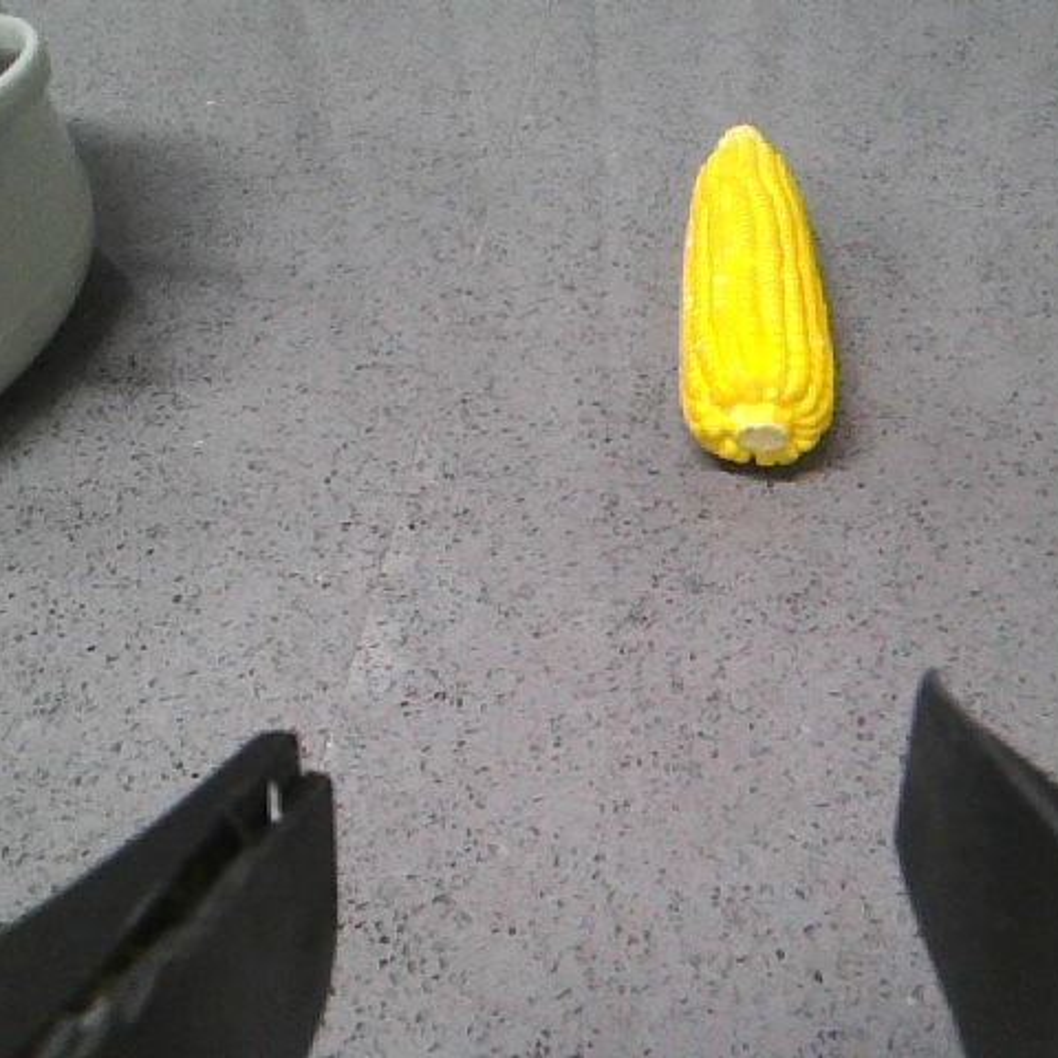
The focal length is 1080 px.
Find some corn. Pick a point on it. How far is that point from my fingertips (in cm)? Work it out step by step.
Where the fingertips would meet: pixel (615, 800), depth ≈ 11.7 cm
Corn: pixel (759, 358), depth ≈ 34.7 cm
Forward = object depth - fingertip depth = 34.7 - 11.7 = 23.0 cm
Right of the fingertips ≈ 5.2 cm
Down from the fingertips ≈ -7.8 cm
Total distance = √(forward² + right² + down²) = √(23.0² + 5.2² + (-7.8)²) = 24.8 cm
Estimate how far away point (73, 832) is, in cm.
29.7
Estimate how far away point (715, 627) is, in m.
0.33
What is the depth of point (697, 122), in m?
0.52
